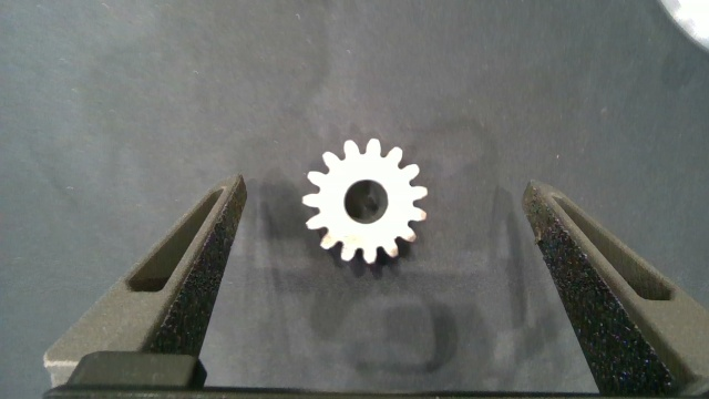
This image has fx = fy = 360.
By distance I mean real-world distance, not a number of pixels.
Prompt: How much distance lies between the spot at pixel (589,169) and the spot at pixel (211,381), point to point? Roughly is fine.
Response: 18 cm

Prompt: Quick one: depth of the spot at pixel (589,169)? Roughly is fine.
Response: 15 cm

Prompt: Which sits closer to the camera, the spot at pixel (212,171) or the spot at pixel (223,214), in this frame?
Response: The spot at pixel (223,214)

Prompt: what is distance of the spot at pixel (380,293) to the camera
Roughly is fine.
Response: 15 cm

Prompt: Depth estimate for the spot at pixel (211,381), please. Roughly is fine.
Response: 14 cm

